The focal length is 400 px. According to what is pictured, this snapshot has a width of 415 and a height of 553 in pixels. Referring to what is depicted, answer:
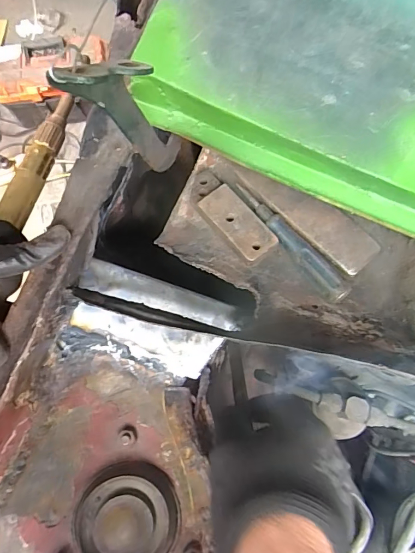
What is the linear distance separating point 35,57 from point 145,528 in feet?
4.895

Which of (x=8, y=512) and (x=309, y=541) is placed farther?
(x=8, y=512)

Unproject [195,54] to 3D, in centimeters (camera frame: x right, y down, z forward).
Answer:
(-0.9, -17.0, 30.6)

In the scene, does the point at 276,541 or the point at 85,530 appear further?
the point at 85,530

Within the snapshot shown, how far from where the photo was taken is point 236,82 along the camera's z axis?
11.61 inches

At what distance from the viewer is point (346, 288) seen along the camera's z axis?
0.372 metres

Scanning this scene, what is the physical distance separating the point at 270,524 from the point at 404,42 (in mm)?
321

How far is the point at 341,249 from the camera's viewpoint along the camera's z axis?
39.3cm

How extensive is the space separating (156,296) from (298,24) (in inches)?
9.78

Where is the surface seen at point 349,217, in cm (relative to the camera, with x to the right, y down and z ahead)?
(14.2, -5.9, 39.9)

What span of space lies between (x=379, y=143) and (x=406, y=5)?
0.103 m

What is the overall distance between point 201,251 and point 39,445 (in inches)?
9.01

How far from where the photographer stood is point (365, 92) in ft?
0.915

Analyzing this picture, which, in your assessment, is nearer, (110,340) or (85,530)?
(85,530)

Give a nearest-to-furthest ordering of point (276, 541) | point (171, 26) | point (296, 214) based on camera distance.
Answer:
point (276, 541) < point (171, 26) < point (296, 214)

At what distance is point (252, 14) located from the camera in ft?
1.007

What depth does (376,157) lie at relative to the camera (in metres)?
0.269

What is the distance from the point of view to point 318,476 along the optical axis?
0.240m

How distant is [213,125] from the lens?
326mm

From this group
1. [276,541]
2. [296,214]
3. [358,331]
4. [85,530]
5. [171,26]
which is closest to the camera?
[276,541]

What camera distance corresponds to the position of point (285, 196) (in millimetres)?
411

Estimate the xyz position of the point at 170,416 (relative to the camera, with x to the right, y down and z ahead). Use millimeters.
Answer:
(-31, 117, 333)

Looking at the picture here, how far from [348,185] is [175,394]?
219 millimetres
